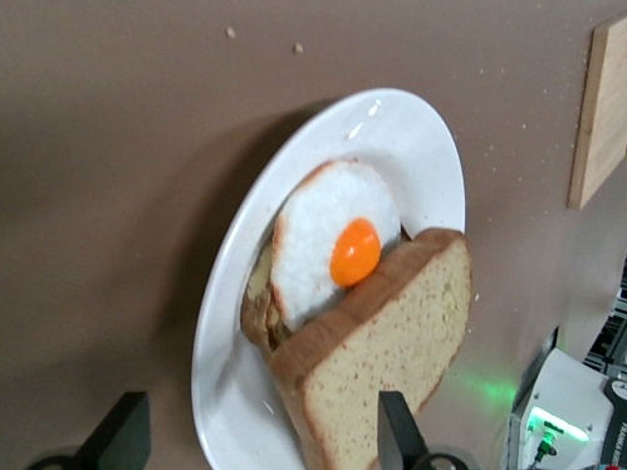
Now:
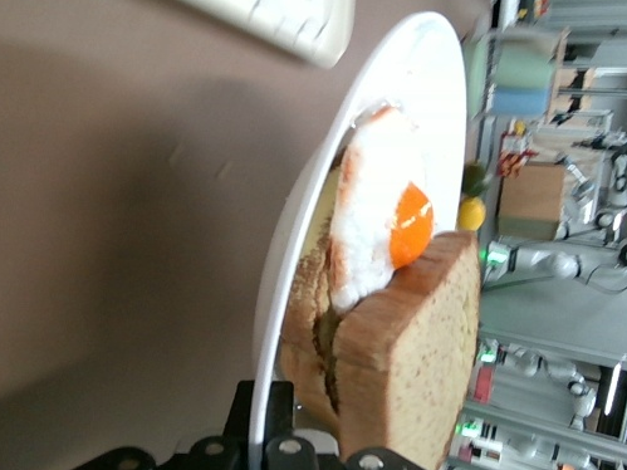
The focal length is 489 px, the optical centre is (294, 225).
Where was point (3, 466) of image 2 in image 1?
[74, 354]
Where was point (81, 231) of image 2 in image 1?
[118, 132]
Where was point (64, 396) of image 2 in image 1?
[127, 294]
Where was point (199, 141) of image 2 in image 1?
[254, 21]
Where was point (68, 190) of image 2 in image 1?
[95, 89]
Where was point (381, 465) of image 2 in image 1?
on the gripper
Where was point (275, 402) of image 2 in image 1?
on the gripper
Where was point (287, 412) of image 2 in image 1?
on the gripper
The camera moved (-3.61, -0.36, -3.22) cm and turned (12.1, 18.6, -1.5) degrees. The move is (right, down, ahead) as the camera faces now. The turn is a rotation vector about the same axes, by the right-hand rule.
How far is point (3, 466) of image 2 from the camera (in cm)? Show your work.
In image 1: (74, 354)
Lens distortion: small
With the camera's turn undone = (74, 354) rotated by (-12.1, -18.6, 1.5) degrees = (-204, 515)
Disparity in x = -204 - 3 = -207 px
Pixels from centre = -204 - 294 = -498 px
Depth = (focal length · move right - pixels from centre · move ahead) / disparity = (489 · (-3.61) - (-498) · (-3.22)) / (-207) = (-1765.29 - 1603.56) / (-207) = -3368.85 / (-207) = 16.3 cm
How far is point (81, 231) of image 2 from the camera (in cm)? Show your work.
In image 1: (118, 132)
Lens distortion: small
With the camera's turn undone = (118, 132) rotated by (-12.1, -18.6, 1.5) degrees = (-85, 222)
Disparity in x = -85 - 81 = -166 px
Pixels from centre = -85 - 294 = -379 px
Depth = (focal length · move right - pixels from centre · move ahead) / disparity = (489 · (-3.61) - (-379) · (-3.22)) / (-166) = (-1765.29 - 1220.38) / (-166) = -2985.67 / (-166) = 18.0 cm
